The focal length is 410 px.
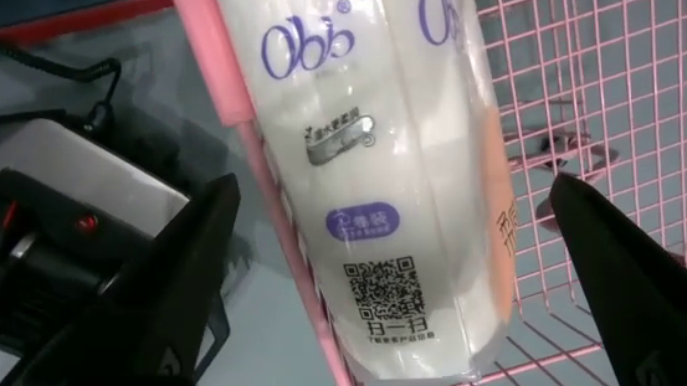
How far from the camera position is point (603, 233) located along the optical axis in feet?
0.315

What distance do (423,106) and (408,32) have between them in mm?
22

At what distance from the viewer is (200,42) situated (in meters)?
0.143

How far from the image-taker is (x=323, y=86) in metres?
0.127

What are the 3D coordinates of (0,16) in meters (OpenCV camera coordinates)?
(-0.538, -0.277, 0.672)

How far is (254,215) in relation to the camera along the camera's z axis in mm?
901

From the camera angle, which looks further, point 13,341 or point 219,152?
point 219,152

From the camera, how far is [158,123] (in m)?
0.832

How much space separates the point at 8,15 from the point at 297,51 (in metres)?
0.786

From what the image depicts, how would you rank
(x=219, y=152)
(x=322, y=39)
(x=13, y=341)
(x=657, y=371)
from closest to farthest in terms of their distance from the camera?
(x=657, y=371)
(x=322, y=39)
(x=13, y=341)
(x=219, y=152)

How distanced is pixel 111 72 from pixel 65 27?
0.438 ft

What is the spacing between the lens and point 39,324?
0.662 metres

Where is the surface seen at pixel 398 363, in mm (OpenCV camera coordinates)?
(21, 66, 157)

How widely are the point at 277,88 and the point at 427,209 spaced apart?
6.3cm

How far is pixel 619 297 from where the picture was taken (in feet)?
0.292

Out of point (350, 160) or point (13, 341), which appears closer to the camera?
point (350, 160)

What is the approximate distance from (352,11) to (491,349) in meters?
0.136

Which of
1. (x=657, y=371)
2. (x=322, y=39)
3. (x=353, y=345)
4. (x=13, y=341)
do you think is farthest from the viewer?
(x=13, y=341)

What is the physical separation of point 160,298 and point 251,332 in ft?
3.224

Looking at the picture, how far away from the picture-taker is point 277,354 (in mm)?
1018

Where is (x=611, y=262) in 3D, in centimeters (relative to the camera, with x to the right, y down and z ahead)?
(6.2, 1.6, 9.2)

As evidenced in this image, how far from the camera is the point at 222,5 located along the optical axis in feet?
0.443
